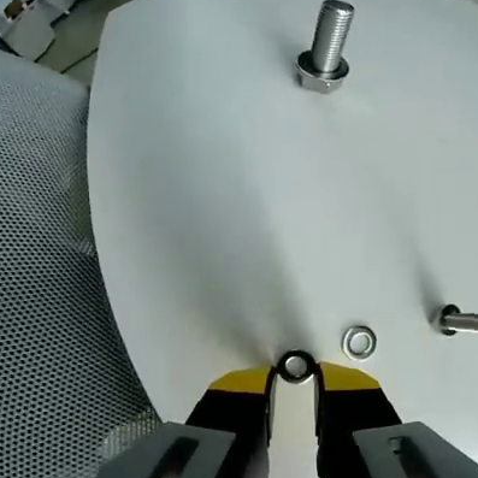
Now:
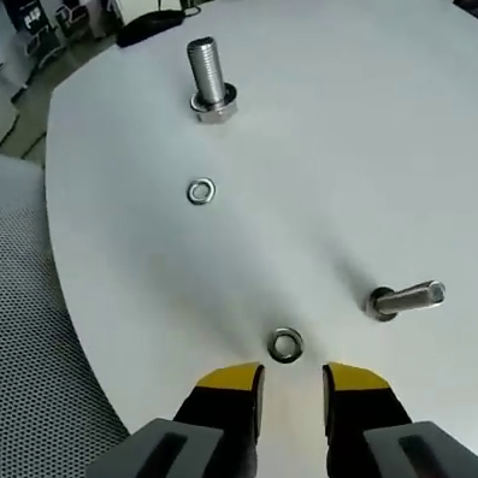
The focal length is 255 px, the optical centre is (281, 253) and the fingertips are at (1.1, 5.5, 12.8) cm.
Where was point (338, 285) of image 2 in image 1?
[412, 293]
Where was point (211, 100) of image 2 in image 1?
[320, 68]
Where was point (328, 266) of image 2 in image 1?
[407, 272]
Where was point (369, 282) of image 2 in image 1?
[437, 296]
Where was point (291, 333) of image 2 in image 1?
[368, 330]
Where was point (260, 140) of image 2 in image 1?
[362, 126]
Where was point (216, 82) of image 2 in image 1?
[335, 51]
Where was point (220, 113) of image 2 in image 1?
[327, 84]
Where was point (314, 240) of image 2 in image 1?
[401, 244]
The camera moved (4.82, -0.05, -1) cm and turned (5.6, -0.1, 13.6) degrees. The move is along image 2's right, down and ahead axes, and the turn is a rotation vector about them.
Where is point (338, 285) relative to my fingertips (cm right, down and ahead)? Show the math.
In image 1: (412, 293)
Lens distortion: too large to triangulate
Depth ≈ 13.7 cm
Right of the camera = (x - centre x) * depth / focal length = (338 - 281) * 13.7 / 255 = 3.1 cm
Down from the camera = (y - centre y) * depth / focal length = (285 - 253) * 13.7 / 255 = 1.7 cm
From the fingertips = (right, down, depth) - fingertips = (3.1, 1.7, 13.7) - (1.1, 5.5, 12.8) = (2.0, -3.8, 0.9) cm
Between the fingers? no
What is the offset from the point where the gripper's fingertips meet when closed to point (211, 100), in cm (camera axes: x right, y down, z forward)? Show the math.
In image 1: (320, 68)
Lens distortion: too large to triangulate
Depth ≈ 15.3 cm
Right of the camera ≈ -5.0 cm
Down from the camera ≈ -10.9 cm
From the fingertips = (right, down, depth) - fingertips = (-5.0, -10.9, 15.3) - (1.1, 5.5, 12.8) = (-6.1, -16.4, 2.5) cm
Between the fingers? no
